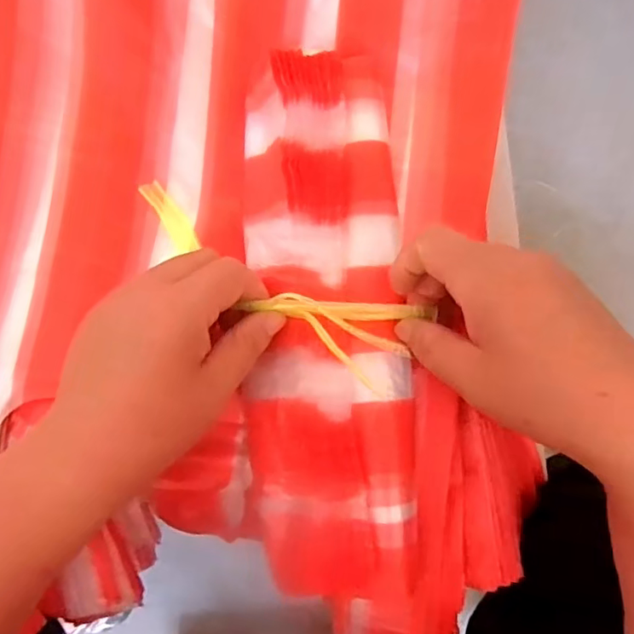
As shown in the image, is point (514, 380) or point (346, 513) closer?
point (514, 380)

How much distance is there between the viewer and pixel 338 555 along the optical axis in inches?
10.45

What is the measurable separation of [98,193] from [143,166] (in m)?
0.033

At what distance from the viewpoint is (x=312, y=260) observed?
0.286 metres

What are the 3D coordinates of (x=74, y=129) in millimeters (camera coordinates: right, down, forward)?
(-156, -120, 332)

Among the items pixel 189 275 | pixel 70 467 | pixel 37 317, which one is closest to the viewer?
pixel 70 467

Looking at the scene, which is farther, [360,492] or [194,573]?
[194,573]

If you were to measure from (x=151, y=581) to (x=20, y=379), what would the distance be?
565 millimetres

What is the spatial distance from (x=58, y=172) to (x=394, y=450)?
270 mm

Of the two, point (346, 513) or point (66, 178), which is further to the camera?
point (66, 178)

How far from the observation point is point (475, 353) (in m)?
0.235

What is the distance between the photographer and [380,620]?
303mm

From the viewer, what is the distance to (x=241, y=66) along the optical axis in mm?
336

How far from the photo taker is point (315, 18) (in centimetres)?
33.3

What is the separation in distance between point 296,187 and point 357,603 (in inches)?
9.79

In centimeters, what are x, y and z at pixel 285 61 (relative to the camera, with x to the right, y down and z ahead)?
(-1.7, -14.2, 28.7)

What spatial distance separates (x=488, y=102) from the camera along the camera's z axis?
330 mm

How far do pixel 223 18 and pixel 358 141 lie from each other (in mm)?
125

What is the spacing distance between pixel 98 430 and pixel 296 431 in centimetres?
10.1

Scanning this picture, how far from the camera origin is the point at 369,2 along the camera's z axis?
12.94 inches

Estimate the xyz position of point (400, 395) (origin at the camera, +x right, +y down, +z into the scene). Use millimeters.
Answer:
(47, 44, 291)

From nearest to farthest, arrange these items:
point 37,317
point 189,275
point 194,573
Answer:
point 189,275 → point 37,317 → point 194,573

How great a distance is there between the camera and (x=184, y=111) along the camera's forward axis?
0.337 m
